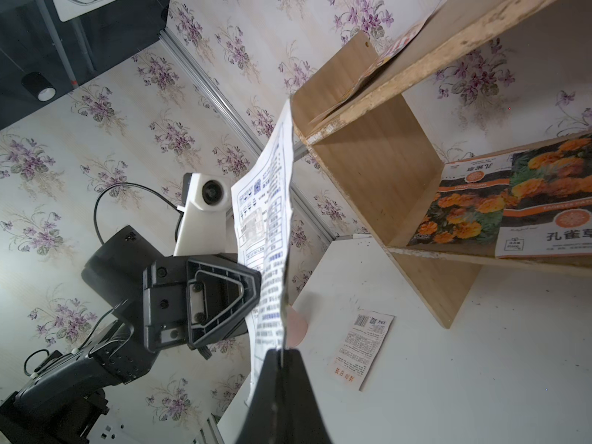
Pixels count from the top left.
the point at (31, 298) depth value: 58.6cm.
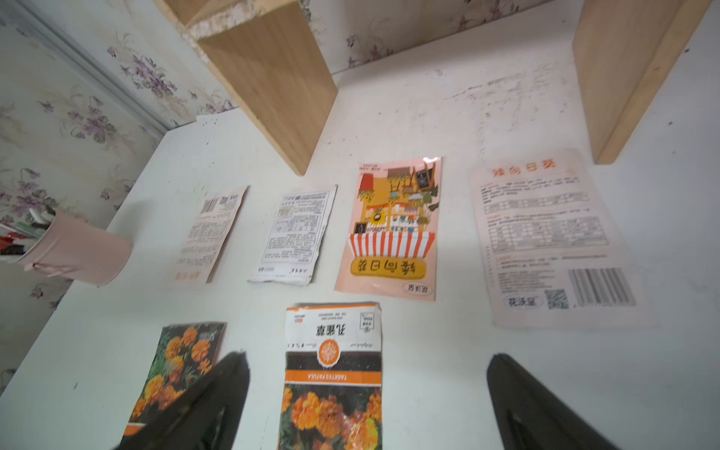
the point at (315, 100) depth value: 43.3cm.
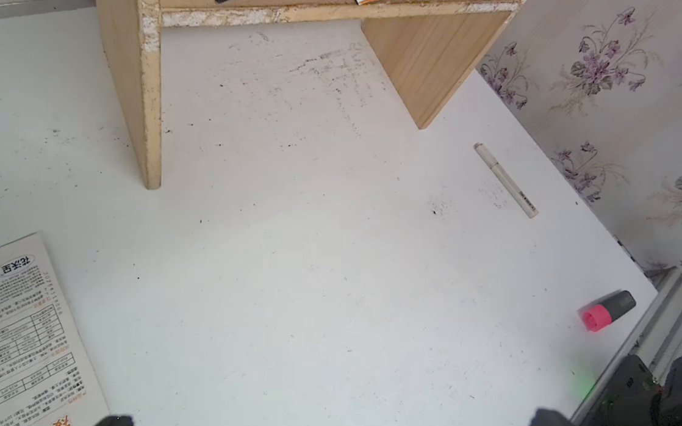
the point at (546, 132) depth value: 77.9cm.
